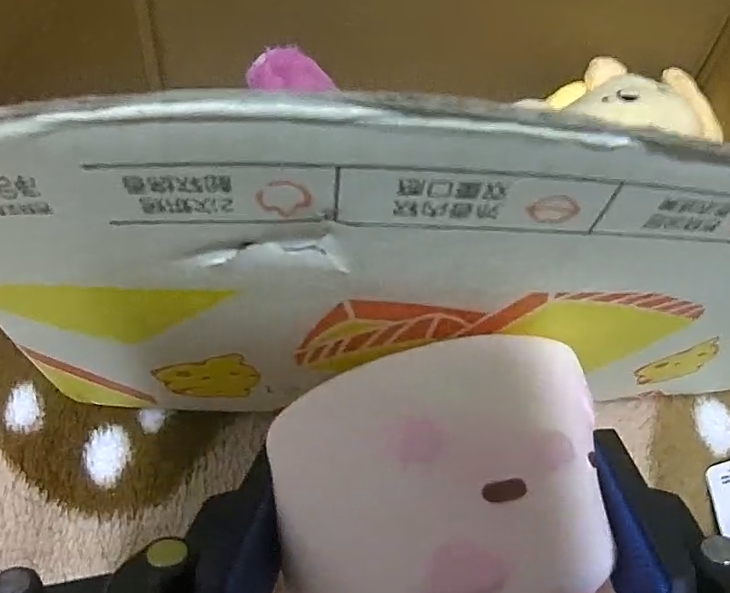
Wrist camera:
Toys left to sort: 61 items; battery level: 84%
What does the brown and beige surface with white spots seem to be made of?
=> It seems to be made of soft, fluffy fabric.
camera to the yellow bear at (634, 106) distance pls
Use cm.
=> Roughly 16.7 cm.
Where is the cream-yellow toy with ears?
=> in the cardboard box
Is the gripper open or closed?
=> The gripper is partly open, with its jaws around a pale pink object.
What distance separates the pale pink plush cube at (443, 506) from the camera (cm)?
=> That's 8.8 cm.
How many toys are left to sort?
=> 61 items
